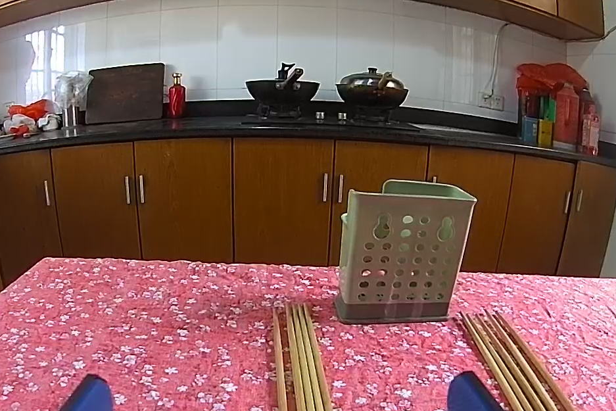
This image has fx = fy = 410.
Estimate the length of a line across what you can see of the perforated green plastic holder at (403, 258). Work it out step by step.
Actual span ~ 15.9 cm
Opposite edges: (398, 322), (412, 180)
Apparent span = sqrt((412 - 398)**2 + (322 - 180)**2) = 143 px
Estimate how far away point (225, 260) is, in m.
1.62
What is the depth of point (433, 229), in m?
0.39
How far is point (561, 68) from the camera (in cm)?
169.2
